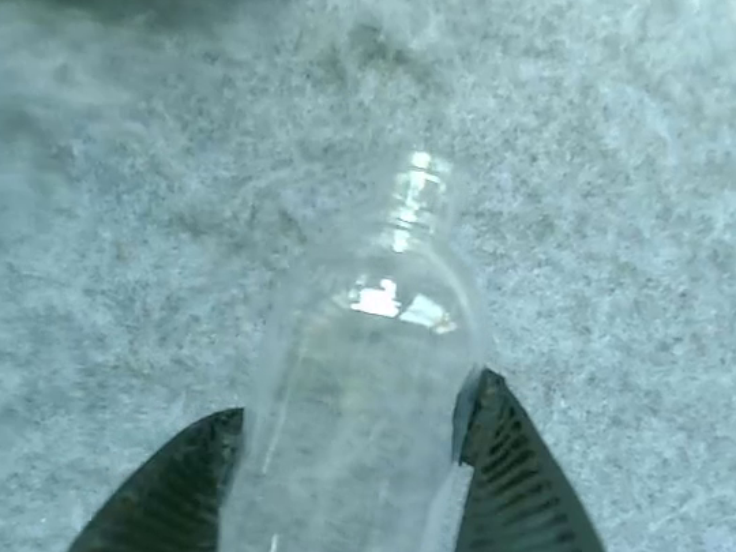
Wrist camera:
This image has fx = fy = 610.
What's the camera depth reading for the surface at (566, 349)? Reply in plain English.
=> In camera coordinates, the surface at (566, 349) has a depth of 6.4in.
Camera-to-surface at (135, 93) range? Reply in plain English.
=> Seen from the camera, the surface at (135, 93) lies at a depth of 5.5in.
What's the spatial distance between the surface at (566, 349) and the surface at (379, 52)? Reply in plain English.
=> From the surface at (566, 349) to the surface at (379, 52) it is 3.5in.
Next: the surface at (379, 52) or the surface at (166, 537), which is closer to the camera? Reply in plain English.
=> The nearer to the camera, of the surface at (379, 52) and the surface at (166, 537), is the surface at (166, 537).
